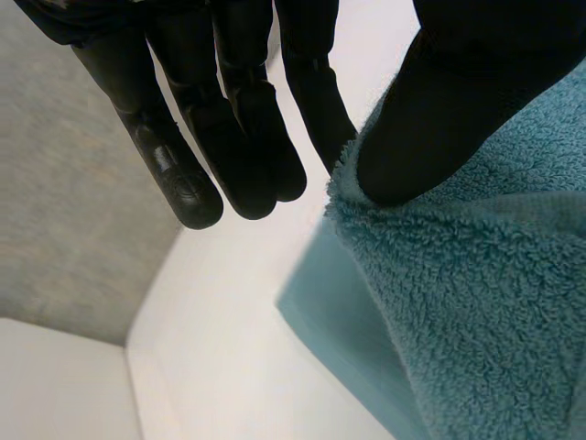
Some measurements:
| camera-to-point at 37,110 distance (inches) | 20.3 |
| the point at 309,249 camera depth (inches) | 13.3 |
| real distance the point at 37,110 to the point at 135,313 (inches) | 14.0 |
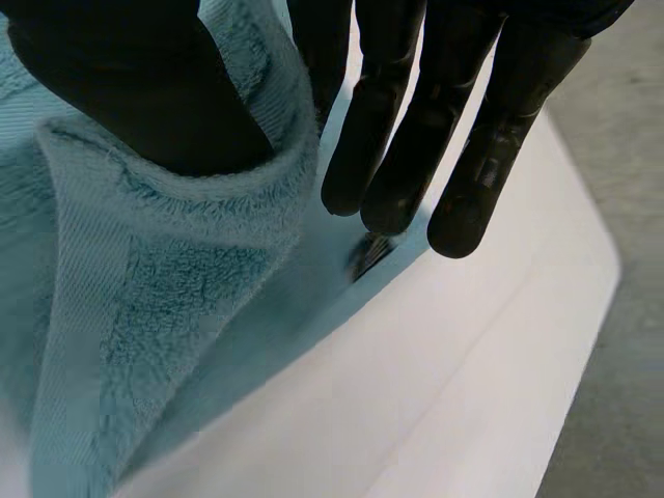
| camera-to-point at 483,397 distance (inches) | 12.8 |
| the point at 431,348 camera depth (inches) | 11.9 |
| real distance the point at 323,407 to the point at 563,470 (inches) | 34.8 |
